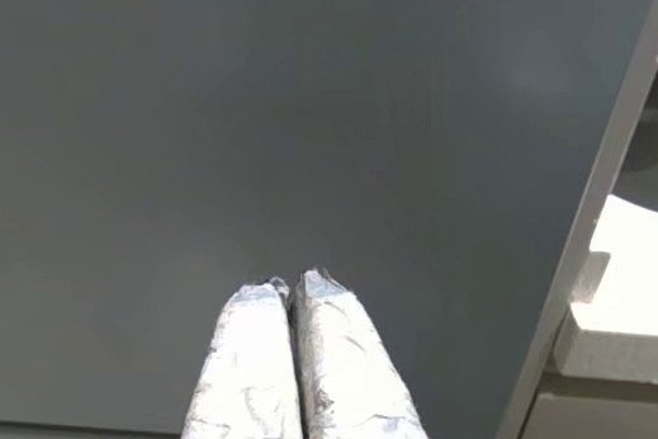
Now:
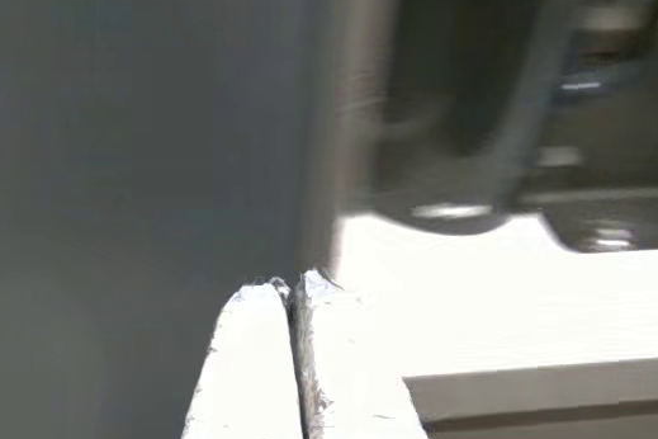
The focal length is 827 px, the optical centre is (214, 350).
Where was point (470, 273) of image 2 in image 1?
out of view
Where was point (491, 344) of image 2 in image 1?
out of view
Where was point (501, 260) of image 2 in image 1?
out of view
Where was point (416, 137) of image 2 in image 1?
out of view
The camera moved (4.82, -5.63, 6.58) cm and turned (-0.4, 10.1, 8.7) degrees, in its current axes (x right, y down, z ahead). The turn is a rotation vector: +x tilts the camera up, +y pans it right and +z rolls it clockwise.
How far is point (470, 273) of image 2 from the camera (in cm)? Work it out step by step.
Same point in image 1: out of view, so can't triangulate
Estimated depth ≈ 53.2 cm
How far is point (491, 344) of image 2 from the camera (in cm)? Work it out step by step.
Same point in image 1: out of view, so can't triangulate
Estimated depth ≈ 48.5 cm
